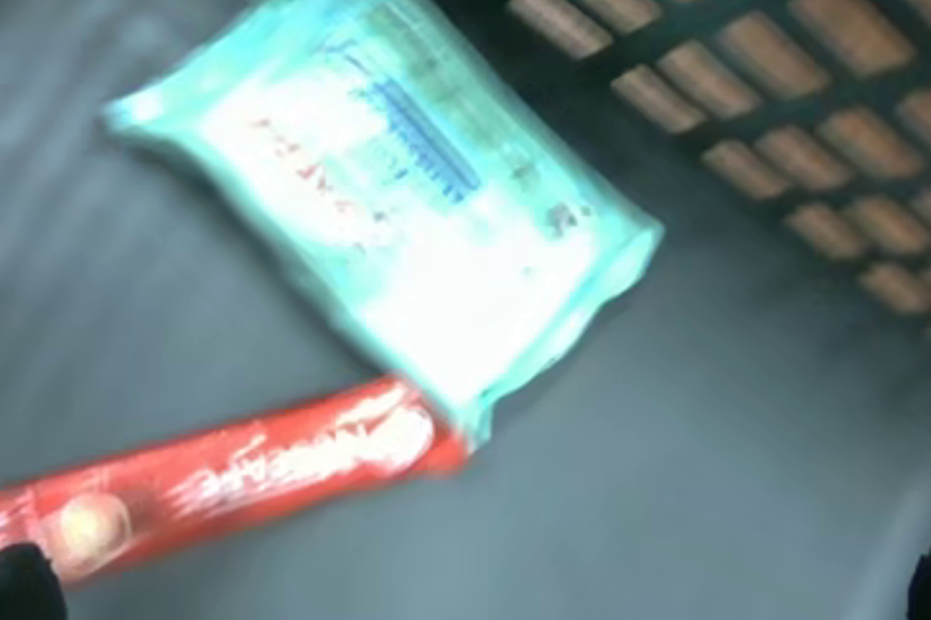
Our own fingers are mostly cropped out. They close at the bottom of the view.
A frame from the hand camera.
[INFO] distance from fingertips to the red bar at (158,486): 14.7 cm
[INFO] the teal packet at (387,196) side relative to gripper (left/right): left
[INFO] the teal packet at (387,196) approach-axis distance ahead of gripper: 12.6 cm
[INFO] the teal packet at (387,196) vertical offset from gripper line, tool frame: 0.4 cm up
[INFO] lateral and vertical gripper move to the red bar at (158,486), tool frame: 8.6 cm left, 6.6 cm down
